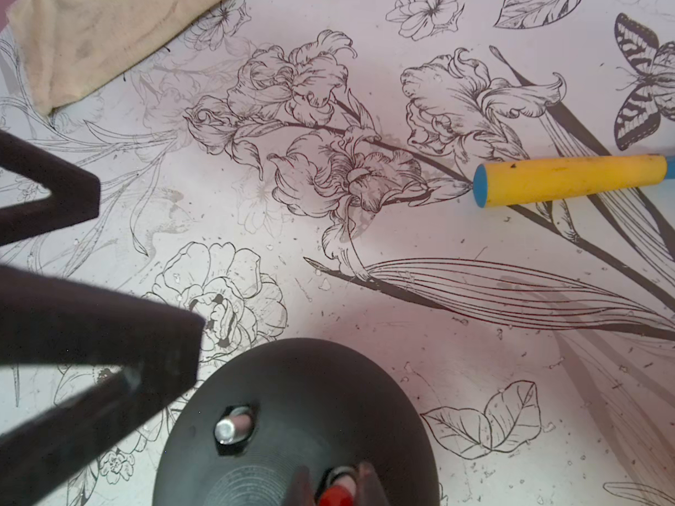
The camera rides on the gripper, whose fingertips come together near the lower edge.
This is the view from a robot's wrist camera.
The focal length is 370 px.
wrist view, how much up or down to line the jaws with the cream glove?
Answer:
up: 14.3 centimetres
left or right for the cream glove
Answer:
left
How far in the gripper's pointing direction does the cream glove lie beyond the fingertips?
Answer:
33.9 centimetres
